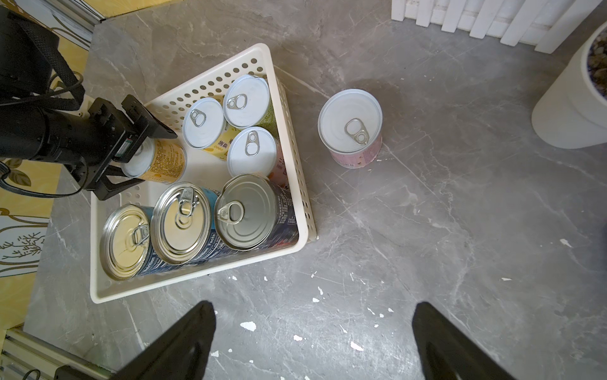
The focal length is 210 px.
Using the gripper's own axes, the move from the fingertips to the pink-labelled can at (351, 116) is 5.0 cm right, 4.9 cm up and 20.0 cm forward.
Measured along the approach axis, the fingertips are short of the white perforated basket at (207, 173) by 28.9 cm.
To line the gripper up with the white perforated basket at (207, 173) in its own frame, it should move 18.1 cm left and 5.5 cm down.
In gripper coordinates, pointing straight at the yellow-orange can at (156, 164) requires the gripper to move down.
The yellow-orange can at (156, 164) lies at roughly 34.4 cm from the camera.
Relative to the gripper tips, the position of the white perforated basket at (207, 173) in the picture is higher.
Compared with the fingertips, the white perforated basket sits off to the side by 18.1 cm left.
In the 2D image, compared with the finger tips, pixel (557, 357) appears lower.
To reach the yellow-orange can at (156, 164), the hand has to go left.
